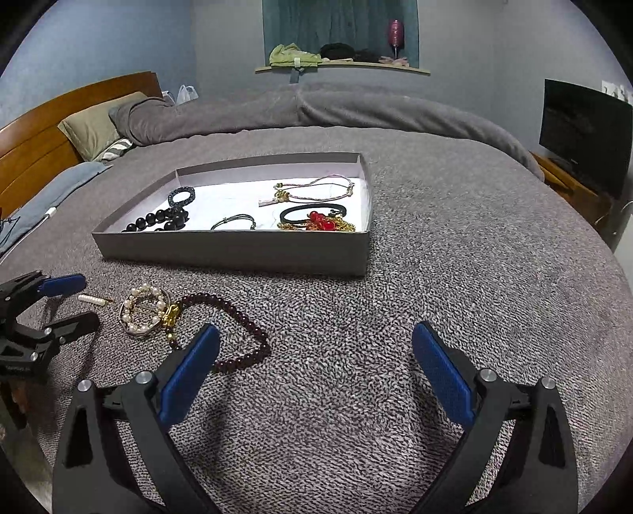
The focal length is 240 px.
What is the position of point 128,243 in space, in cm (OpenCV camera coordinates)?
(-17.5, -1.4, 18.1)

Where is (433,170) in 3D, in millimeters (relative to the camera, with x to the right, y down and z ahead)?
(191, -142, 339)

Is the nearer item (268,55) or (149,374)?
(149,374)

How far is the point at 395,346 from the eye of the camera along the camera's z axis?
124mm

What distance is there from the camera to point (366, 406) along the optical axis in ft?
0.342

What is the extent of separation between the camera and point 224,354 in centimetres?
13.1

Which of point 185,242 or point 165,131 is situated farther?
point 165,131

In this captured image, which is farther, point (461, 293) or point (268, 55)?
point (268, 55)

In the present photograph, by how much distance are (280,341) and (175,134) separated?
1.062 meters

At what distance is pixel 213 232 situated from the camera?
0.158m

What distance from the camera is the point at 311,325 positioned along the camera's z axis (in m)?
0.140

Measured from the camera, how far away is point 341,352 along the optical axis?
0.413 feet

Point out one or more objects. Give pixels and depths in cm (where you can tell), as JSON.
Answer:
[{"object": "rolled duvet", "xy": [317, 107], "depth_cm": 65.6}, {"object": "dark-red bracelet", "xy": [241, 320]}, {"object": "pearl bracelet", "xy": [144, 310]}]

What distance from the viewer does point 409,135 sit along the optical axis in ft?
1.825

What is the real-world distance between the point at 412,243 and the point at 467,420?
0.154 m

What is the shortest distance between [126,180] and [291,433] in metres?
0.691

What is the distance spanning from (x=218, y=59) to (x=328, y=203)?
2.637 meters

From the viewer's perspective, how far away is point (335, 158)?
0.972 ft
